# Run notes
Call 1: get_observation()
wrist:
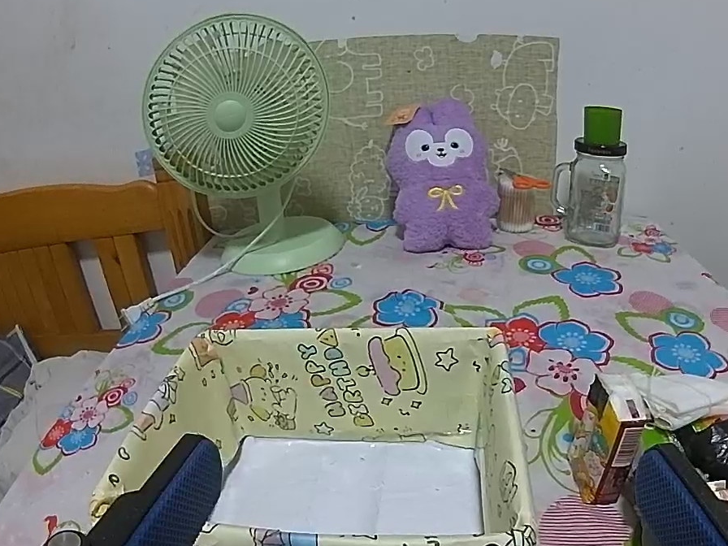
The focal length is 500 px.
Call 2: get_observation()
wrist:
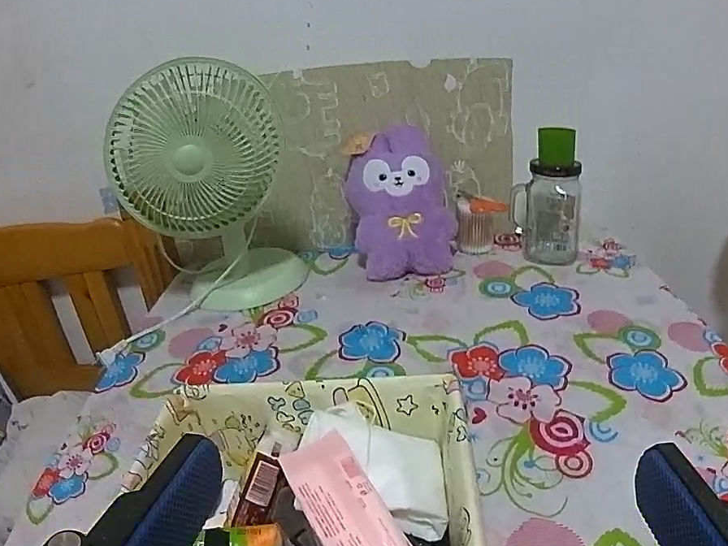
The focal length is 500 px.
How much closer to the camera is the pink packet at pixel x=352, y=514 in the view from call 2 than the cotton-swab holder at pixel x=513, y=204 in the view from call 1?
449 mm
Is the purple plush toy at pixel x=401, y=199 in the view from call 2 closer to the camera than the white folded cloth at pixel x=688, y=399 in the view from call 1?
No
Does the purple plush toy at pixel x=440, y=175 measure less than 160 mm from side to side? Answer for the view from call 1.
Yes
